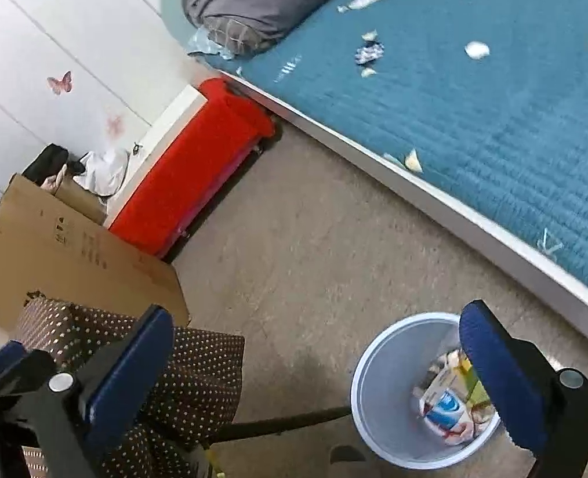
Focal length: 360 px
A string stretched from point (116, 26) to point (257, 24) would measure 0.81m.
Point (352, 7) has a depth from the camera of 0.81m.
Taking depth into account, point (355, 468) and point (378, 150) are 0.65m apart.
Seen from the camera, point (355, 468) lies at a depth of 0.65m.
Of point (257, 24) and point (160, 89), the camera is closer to point (257, 24).
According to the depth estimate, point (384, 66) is 0.60m from the camera.
